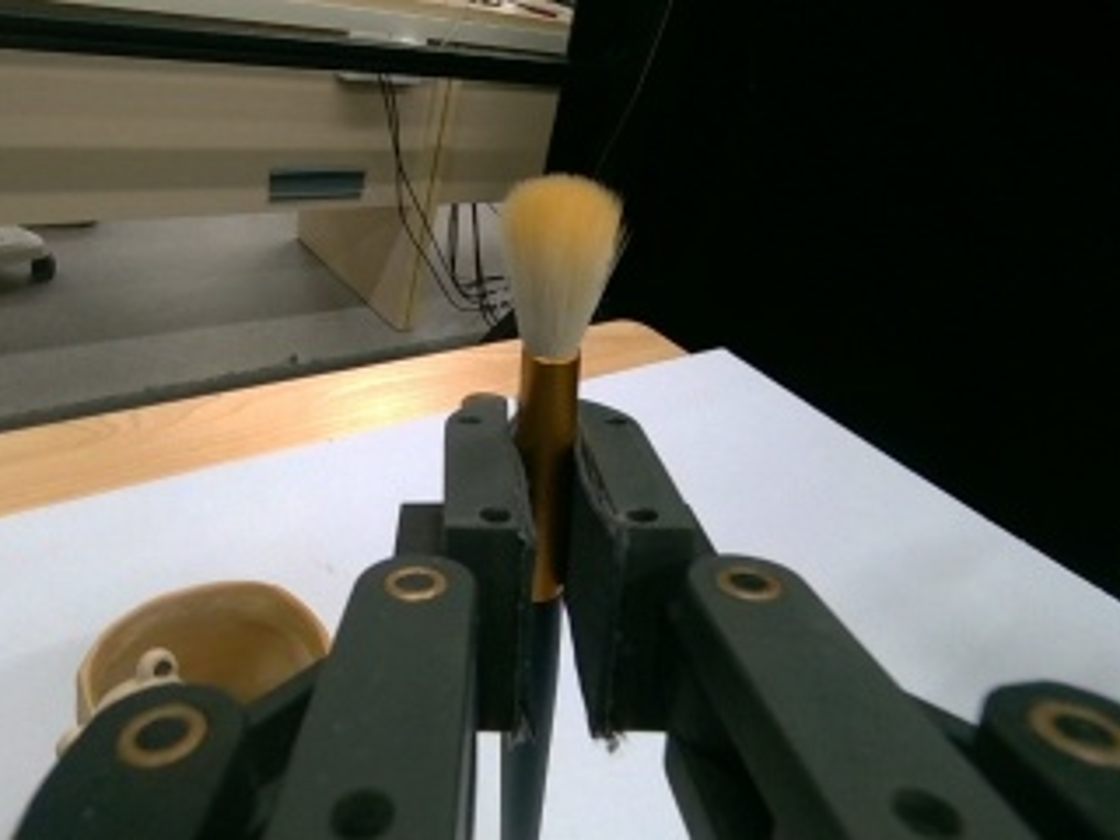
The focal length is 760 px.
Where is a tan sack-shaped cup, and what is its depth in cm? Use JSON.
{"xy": [229, 638], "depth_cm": 26.8}
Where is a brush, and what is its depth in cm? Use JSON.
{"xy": [554, 295], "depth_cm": 8.8}
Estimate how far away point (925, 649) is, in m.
0.413
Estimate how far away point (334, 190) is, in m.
1.561
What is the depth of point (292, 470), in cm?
43.7
